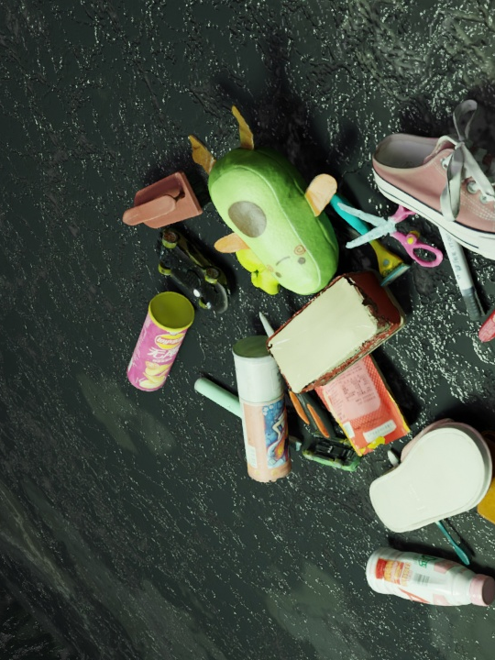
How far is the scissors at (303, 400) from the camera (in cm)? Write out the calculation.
Edges: (258, 313), (335, 437)
Real size across the line of sight ~ 20.2 cm
Apparent size = sqrt((335 - 258)**2 + (437 - 313)**2) = 146 px
Focal length ~ 840 px
Depth = focal length * real size / apparent size = 840 * 20.2 / 146 = 116.2 cm
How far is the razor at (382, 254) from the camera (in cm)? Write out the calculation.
Edges: (337, 193), (394, 281)
Real size across the line of sight ~ 12.0 cm
Apparent size = sqrt((394 - 337)**2 + (281 - 193)**2) = 105 px
Depth = focal length * real size / apparent size = 840 * 12.0 / 105 = 96.0 cm
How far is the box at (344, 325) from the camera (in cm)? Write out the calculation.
Edges: (282, 376), (386, 287)
Real size across the line of sight ~ 16.6 cm
Apparent size = sqrt((386 - 282)**2 + (376 - 287)**2) = 137 px
Depth = focal length * real size / apparent size = 840 * 16.6 / 137 = 101.8 cm
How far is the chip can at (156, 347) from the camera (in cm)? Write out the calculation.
Edges: (178, 292), (144, 391)
Real size across the line of sight ~ 17.1 cm
Apparent size = sqrt((178 - 144)**2 + (391 - 292)**2) = 105 px
Depth = focal length * real size / apparent size = 840 * 17.1 / 105 = 136.8 cm
